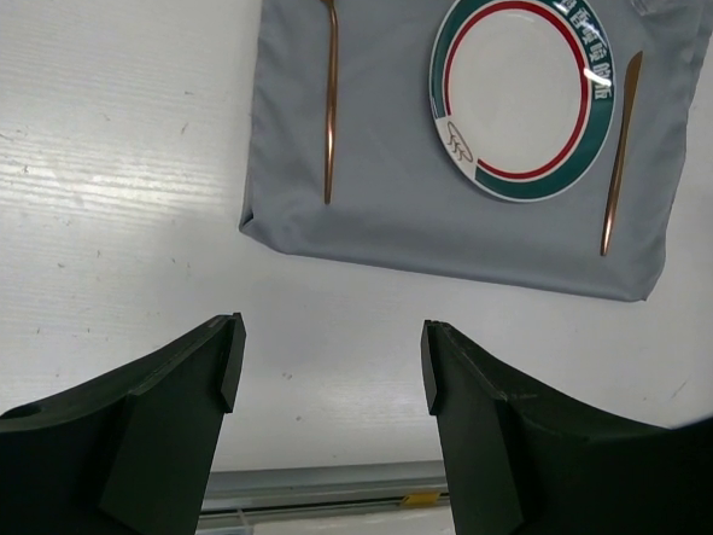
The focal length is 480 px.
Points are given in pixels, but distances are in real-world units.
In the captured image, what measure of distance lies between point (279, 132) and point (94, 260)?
166 millimetres

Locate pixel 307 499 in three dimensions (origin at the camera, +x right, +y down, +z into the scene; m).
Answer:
(-0.044, 0.207, 0.416)

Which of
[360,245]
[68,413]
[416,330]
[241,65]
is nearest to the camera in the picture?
[68,413]

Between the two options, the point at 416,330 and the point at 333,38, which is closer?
the point at 333,38

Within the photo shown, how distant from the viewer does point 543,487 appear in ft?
0.207

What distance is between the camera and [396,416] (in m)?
0.438

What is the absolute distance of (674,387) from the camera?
1.852 ft

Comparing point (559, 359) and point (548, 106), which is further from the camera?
point (559, 359)

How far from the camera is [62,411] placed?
0.075 m

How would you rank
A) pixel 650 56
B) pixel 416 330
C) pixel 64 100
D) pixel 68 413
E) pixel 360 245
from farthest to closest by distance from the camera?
pixel 650 56 > pixel 416 330 > pixel 360 245 > pixel 64 100 > pixel 68 413

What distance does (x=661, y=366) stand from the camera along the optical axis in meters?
0.554

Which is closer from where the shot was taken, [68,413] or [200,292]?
[68,413]

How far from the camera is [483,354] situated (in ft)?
0.360

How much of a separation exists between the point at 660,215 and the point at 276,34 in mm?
434

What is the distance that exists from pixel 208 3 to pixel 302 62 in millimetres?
79

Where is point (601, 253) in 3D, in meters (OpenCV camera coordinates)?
(0.257, -0.015, 0.499)

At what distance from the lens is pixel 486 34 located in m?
0.423

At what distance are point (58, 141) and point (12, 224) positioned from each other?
0.064 m

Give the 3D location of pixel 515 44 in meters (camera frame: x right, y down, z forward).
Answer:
(0.145, -0.203, 0.434)

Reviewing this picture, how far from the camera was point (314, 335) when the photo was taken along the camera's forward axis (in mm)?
403

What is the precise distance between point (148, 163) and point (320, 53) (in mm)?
158

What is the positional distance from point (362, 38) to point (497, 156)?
0.159 metres

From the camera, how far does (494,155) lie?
436 millimetres
